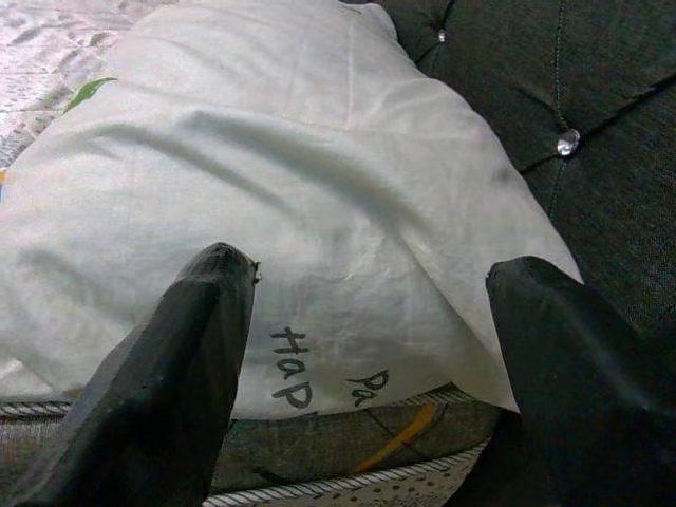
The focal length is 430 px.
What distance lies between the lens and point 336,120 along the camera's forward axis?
0.23 m

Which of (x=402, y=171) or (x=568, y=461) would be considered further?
(x=402, y=171)

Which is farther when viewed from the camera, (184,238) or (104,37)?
(104,37)

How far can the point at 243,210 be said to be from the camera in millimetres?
202

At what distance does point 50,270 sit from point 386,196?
16.4 cm

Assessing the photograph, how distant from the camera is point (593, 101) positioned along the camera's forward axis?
0.921 ft

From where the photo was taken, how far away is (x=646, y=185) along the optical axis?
0.24m

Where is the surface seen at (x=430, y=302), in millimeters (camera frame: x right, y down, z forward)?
(44, 25, 208)

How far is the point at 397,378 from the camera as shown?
0.793ft

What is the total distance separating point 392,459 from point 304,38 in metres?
0.31

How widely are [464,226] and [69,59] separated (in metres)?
0.67

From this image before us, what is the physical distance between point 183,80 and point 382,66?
13.9 centimetres

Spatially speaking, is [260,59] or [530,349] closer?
[530,349]

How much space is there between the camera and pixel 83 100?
26.0 cm

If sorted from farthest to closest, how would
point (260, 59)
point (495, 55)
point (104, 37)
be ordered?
point (104, 37) > point (495, 55) > point (260, 59)

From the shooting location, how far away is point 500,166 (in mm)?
229

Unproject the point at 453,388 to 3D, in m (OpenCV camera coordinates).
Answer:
(0.078, 0.094, 0.292)

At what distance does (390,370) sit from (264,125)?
0.472ft

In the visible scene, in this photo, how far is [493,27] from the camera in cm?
38.5

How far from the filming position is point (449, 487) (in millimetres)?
373

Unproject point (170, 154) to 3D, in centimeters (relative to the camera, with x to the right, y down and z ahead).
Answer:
(-8.2, -4.7, 20.8)

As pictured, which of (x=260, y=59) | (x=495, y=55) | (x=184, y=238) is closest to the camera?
(x=184, y=238)

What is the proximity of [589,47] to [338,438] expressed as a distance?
0.31 meters
